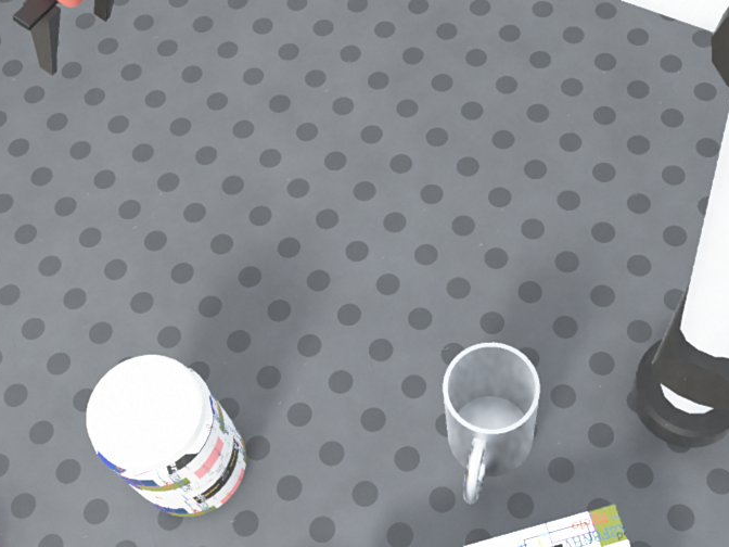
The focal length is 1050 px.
Camera-to-jar located at (166, 435) range? Answer: I'd say 0.719m.
Let me know whether the surface at (68, 16) is farther from the camera than 1.5m. True or false? Answer: false
Camera distance of the mug located at (489, 403)? Answer: The mug located at (489, 403) sits about 0.847m away.
Could you estimate how far the surface at (430, 521) is from the camera? Answer: Approximately 0.814m.
